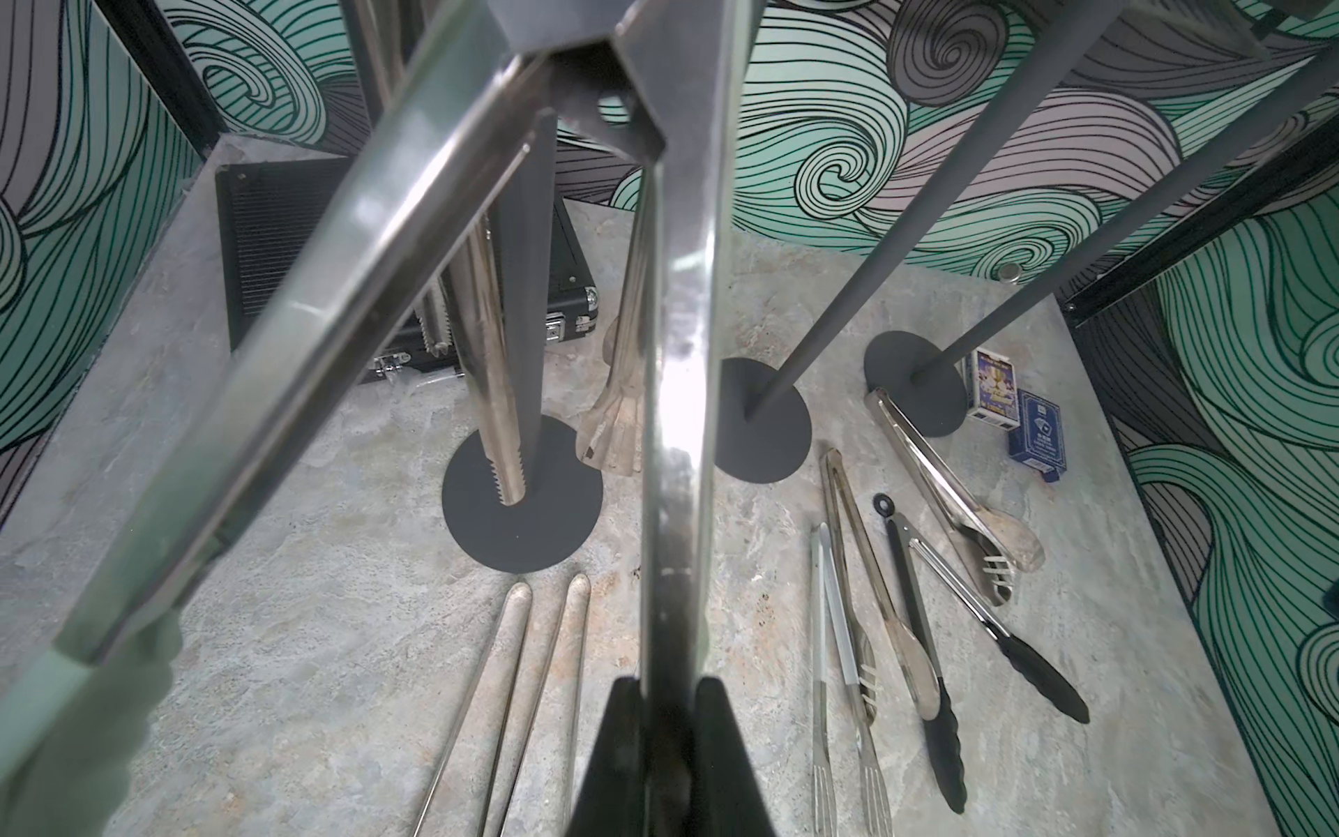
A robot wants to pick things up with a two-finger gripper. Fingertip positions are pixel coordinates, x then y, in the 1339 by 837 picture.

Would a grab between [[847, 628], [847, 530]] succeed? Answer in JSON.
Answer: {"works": false, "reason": "too_narrow"}

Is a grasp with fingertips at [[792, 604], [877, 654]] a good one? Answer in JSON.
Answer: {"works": false, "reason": "off_balance"}

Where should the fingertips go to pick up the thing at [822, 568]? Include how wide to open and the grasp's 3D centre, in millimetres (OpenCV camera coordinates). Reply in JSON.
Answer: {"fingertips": [[806, 555], [888, 598]], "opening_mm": 90, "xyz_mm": [184, 139, 463]}

